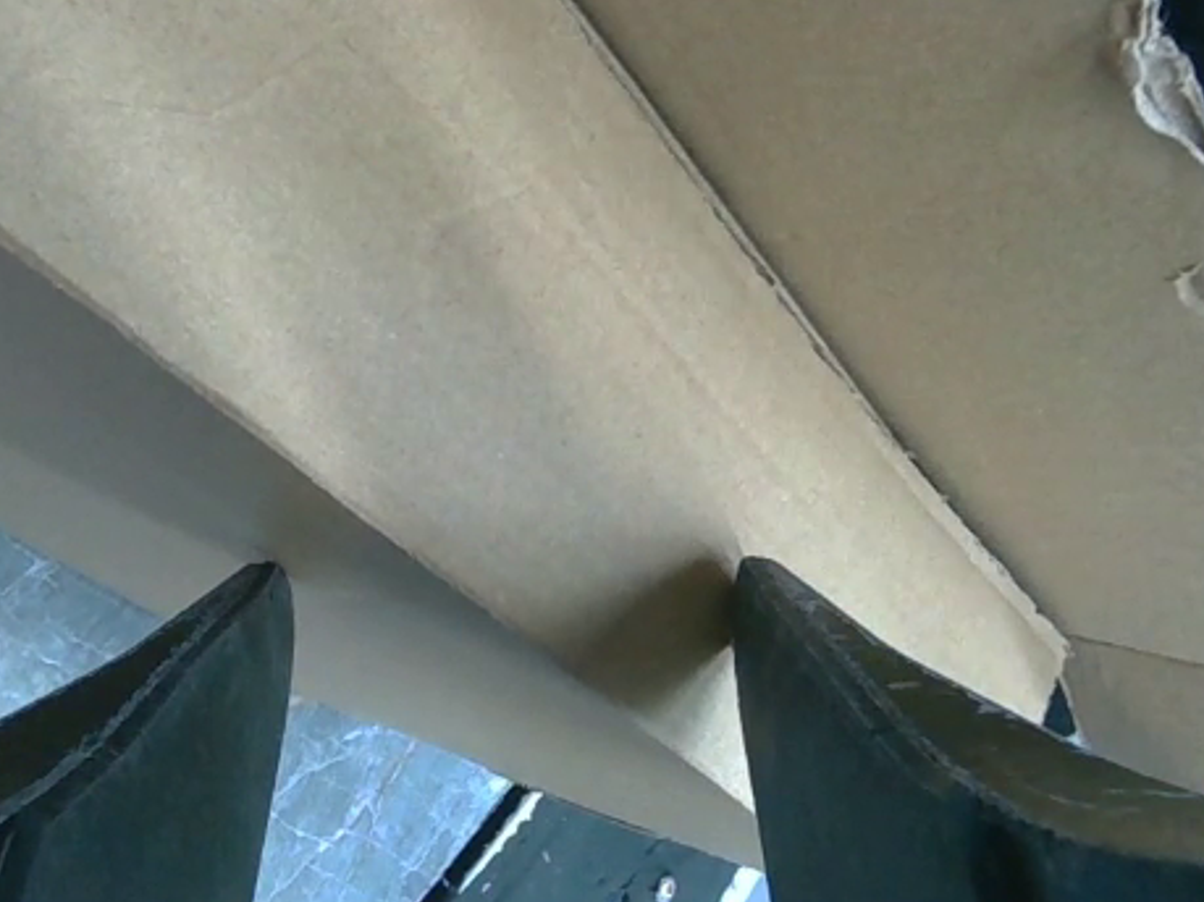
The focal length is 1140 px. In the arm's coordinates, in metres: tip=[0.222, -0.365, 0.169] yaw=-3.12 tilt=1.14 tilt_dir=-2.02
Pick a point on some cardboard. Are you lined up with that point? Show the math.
Cardboard: pixel (98, 137)
Where the gripper would land if lowered vertically: (506, 582)
Error right in the picture ≈ -0.062 m
Error up in the picture ≈ 0.042 m
Picture right, in the arm's axes = (cos(yaw), sin(yaw)) = (cos(-3.12), sin(-3.12)) = (-1.000, -0.022)
Picture up, in the arm's axes = (-sin(yaw), cos(yaw)) = (0.022, -1.000)
Move = error right × picture right + error up × picture up = -0.062 × (-1.000, -0.022) + 0.042 × (0.022, -1.000) = (0.063, -0.041) m
Target = tip + move = (0.222, -0.365) + (0.063, -0.041) = (0.285, -0.406) m
Length of the move = √(0.063² + (-0.041)²) = 0.075 m
Lined up (within 0.02 m)? 0.075 ≥ 0.02, so no
